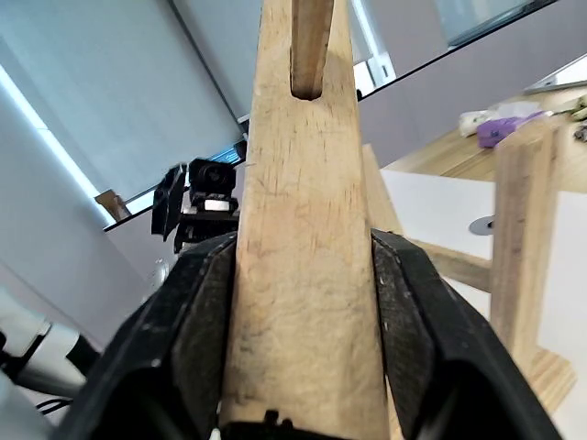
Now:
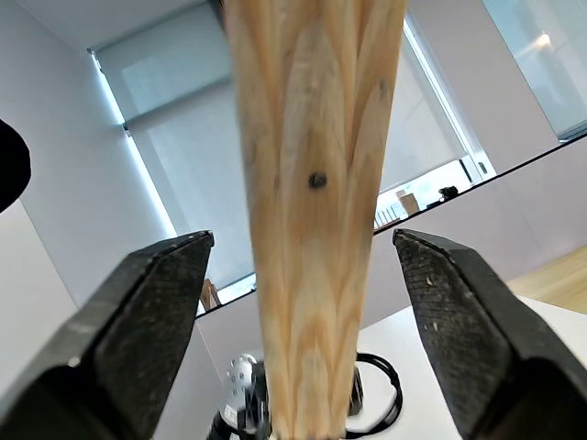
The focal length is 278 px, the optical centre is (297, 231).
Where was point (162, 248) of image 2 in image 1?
on the gripper
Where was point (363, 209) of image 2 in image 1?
moved
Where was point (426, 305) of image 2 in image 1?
on the gripper
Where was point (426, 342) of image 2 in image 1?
on the gripper
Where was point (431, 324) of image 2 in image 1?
on the gripper
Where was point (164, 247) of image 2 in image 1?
on the gripper
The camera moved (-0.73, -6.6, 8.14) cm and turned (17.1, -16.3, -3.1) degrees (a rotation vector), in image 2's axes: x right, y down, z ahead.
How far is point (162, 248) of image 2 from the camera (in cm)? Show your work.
Match in image 1: it moves with the camera, so can't triangulate
Depth ≈ 7.5 cm
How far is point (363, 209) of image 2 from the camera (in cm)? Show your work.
Match in image 1: it moved, so can't triangulate
Depth ≈ 8.7 cm
